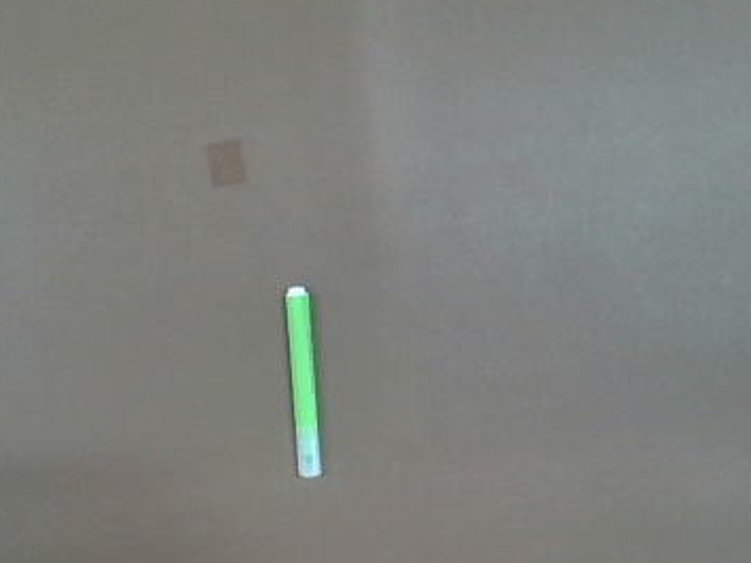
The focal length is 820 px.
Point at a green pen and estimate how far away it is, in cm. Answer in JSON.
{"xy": [301, 384], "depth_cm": 57.3}
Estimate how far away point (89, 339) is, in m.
0.578
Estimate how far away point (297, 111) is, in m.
0.557
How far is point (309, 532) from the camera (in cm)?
59.0
